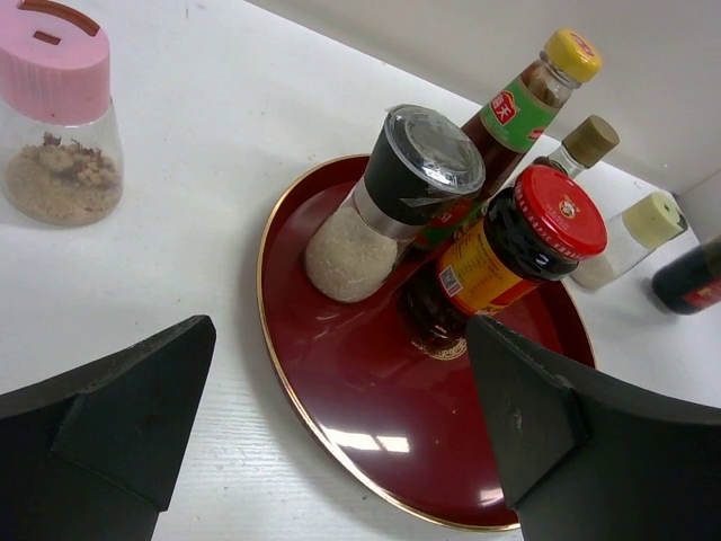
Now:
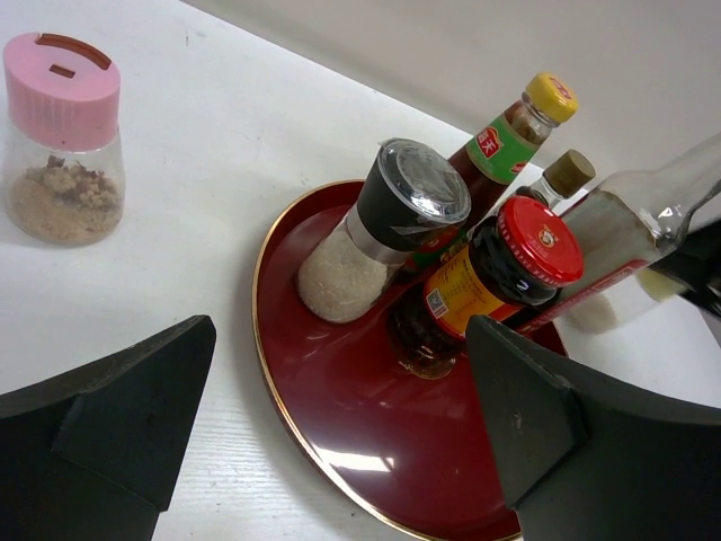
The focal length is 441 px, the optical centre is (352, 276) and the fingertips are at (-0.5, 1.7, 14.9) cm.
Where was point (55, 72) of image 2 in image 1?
[40, 39]
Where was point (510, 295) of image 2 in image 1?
[529, 271]
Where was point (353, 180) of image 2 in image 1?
[361, 155]
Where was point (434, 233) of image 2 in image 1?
[446, 205]
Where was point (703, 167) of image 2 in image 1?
out of view
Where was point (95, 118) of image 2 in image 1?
[84, 89]
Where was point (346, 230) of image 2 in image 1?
[353, 205]
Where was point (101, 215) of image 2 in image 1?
[100, 194]
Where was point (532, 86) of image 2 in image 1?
[551, 43]
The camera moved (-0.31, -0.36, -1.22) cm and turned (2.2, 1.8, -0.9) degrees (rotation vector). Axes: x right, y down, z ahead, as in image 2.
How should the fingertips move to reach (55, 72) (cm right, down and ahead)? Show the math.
In image 1: (40, 39)
Lens distortion: small
With the camera's turn undone = (40, 39) rotated by (-2.2, -1.8, 0.9) degrees = (29, 50)
Disparity in x = 29 - 55 = -26 px
Pixels from centre = 29 - 352 = -323 px
Depth = (focal length * move right - pixels from centre * move ahead) / disparity = (441 * (-0.31) - (-323) * (-1.22)) / (-26) = (-136.71 - 394.06) / (-26) = -530.77 / (-26) = 20.4 cm
Right of the camera ~ -13.9 cm
Down from the camera ~ -9.6 cm
From the fingertips = (right, down, depth) - fingertips = (-13.9, -9.6, 20.4) - (-0.5, 1.7, 14.9) = (-13.4, -11.3, 5.5) cm
Between the fingers? no
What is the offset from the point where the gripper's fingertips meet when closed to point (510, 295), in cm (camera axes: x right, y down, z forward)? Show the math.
In image 1: (529, 271)
Lens distortion: small
With the camera's turn undone = (529, 271) rotated by (-2.2, -1.8, 0.9) degrees = (513, 291)
Disparity in y = 291 - 295 = -4 px, too small to triangulate
Depth by eye ~ 27.7 cm
Right of the camera = (x - centre x) * depth / focal length = (510 - 352) * 27.7 / 441 = 9.9 cm
Down from the camera = (y - centre y) * depth / focal length = (295 - 276) * 27.7 / 441 = 1.2 cm
From the fingertips = (right, down, depth) - fingertips = (9.9, 1.2, 27.7) - (-0.5, 1.7, 14.9) = (10.4, -0.5, 12.8) cm
Between the fingers? no
